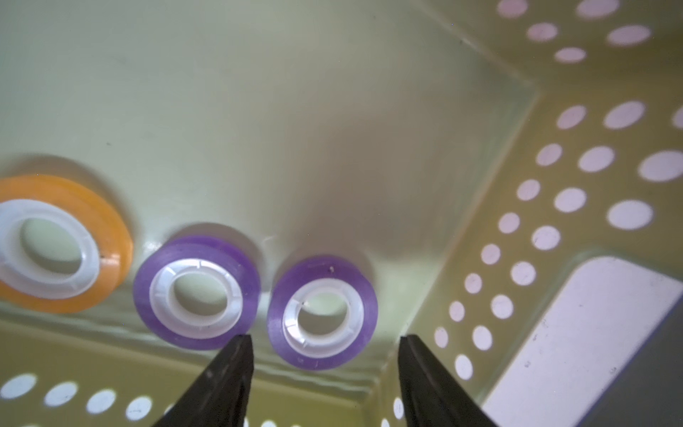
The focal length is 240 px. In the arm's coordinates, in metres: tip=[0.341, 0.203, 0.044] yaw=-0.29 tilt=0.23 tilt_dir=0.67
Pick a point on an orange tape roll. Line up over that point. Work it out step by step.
Orange tape roll: at (48, 198)
Spot straight below the gripper: (324, 297)
Offset right in the picture ≈ -0.109 m
Offset up in the picture ≈ 0.054 m
Picture right, in the arm's axes = (cos(yaw), sin(yaw)) = (cos(-0.29), sin(-0.29)) = (0.958, -0.286)
Picture up, in the arm's axes = (-sin(yaw), cos(yaw)) = (0.286, 0.958)
Move = offset right * picture right + offset up * picture up = -0.109 * (0.958, -0.286) + 0.054 * (0.286, 0.958) = (-0.089, 0.083) m
New position = tip + move = (0.341, 0.203) + (-0.089, 0.083) = (0.252, 0.286) m
Distance to move = sqrt((-0.089)^2 + 0.083^2) = 0.122 m
Lined up already (within 0.02 m)? 0.122 >= 0.02, so no
